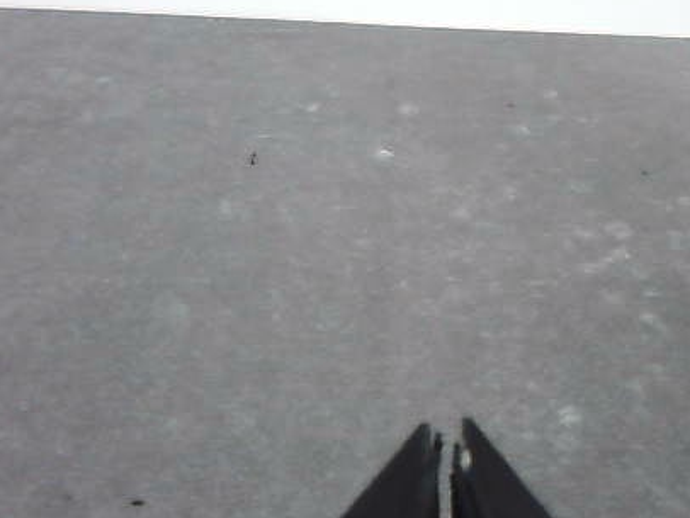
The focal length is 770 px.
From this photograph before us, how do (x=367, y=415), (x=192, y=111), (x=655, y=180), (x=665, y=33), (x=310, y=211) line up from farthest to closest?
(x=665, y=33) → (x=192, y=111) → (x=655, y=180) → (x=310, y=211) → (x=367, y=415)

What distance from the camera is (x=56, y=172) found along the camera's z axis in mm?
448

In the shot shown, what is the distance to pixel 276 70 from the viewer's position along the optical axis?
595mm

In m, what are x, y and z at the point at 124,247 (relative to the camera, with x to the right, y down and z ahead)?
(-0.103, -0.006, 0.385)

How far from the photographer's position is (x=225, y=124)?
0.508m

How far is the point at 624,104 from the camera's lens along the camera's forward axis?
0.551 meters

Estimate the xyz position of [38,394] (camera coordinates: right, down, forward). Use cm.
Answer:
(-11.1, 5.0, 30.1)

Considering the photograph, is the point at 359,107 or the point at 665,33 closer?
the point at 359,107

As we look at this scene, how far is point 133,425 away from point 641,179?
32.0 cm

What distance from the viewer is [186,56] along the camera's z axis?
0.613m

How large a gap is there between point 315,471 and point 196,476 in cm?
3.9

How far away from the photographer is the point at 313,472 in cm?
26.6

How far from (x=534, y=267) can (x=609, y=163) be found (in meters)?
0.135

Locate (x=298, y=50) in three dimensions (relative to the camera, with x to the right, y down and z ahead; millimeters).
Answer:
(-37, -169, 636)

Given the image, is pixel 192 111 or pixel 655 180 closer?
pixel 655 180

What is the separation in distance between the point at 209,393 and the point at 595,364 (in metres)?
0.154

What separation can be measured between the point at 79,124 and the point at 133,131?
0.112 feet

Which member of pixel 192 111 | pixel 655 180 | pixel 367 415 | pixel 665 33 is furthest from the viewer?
pixel 665 33

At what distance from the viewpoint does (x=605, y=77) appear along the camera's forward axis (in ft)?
1.958

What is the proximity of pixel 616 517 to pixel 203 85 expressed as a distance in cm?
42.3

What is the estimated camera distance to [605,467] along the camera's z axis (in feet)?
0.864

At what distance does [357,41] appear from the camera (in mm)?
657

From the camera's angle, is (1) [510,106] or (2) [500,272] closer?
(2) [500,272]
